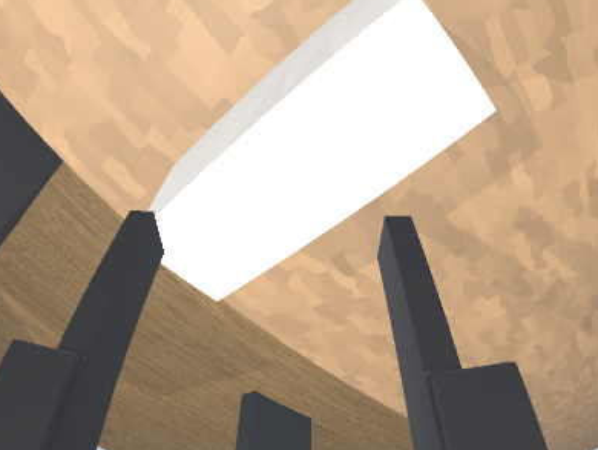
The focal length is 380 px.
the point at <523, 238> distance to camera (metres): 0.257
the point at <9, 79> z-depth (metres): 0.186
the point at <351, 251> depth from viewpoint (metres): 0.265
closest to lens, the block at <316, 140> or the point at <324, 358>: block at <316, 140>
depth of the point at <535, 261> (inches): 10.8
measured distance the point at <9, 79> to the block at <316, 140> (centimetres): 21.5
